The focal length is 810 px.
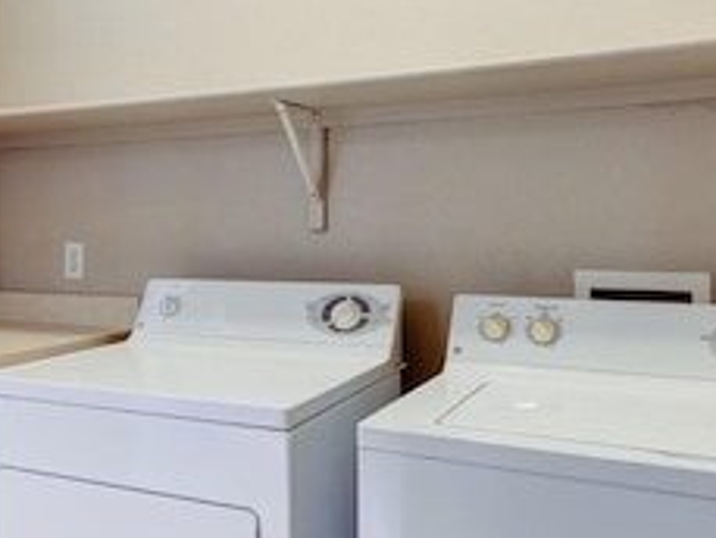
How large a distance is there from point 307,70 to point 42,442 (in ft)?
3.73

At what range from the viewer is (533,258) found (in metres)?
1.91

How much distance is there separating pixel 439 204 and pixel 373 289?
0.27 m

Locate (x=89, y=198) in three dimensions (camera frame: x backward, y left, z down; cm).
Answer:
(-231, 81, -21)

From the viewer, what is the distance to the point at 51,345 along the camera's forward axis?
6.24 ft

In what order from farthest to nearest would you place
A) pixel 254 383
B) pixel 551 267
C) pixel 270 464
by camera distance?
pixel 551 267
pixel 254 383
pixel 270 464

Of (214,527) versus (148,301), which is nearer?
(214,527)

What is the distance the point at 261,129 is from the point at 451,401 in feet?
3.23

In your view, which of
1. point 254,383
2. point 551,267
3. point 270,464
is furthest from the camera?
point 551,267

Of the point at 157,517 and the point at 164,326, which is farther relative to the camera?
the point at 164,326

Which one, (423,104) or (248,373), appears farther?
(423,104)

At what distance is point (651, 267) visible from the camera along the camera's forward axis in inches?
72.2

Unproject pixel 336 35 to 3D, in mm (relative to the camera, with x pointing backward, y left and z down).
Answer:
(-2040, 71, -589)

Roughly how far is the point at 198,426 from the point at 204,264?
0.92 m

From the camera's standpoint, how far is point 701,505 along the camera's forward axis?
1.08 metres

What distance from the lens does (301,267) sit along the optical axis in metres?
2.09

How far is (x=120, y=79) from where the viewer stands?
225 cm

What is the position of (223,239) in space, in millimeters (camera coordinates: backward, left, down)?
(-2161, 378, -83)

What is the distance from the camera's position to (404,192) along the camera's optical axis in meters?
2.00

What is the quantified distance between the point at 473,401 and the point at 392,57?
3.05 ft

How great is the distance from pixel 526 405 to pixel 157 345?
95 cm

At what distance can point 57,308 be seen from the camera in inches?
93.3

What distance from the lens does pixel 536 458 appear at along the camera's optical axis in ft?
3.72
